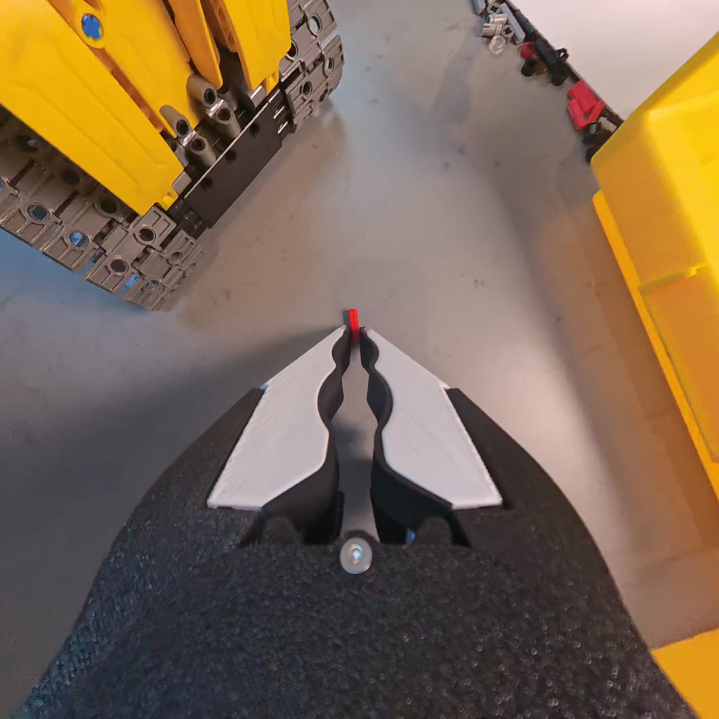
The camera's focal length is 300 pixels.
Question: How long would a straight line from point 328,31 to point 358,248 be, in mm?
Answer: I get 90 millimetres.

Question: what depth is point 178,300 at
In mm, please.
Answer: Maybe 156 millimetres.

Question: What's the range from the camera to point 192,44, in mm?
Answer: Roughly 102 millimetres from the viewpoint.

Question: I need to know which is nearer the camera, point 176,228 or point 358,248.
Answer: point 176,228

Question: Give me the direct distance from point 449,507 to point 178,300. In mm, please.
Answer: I get 158 millimetres.

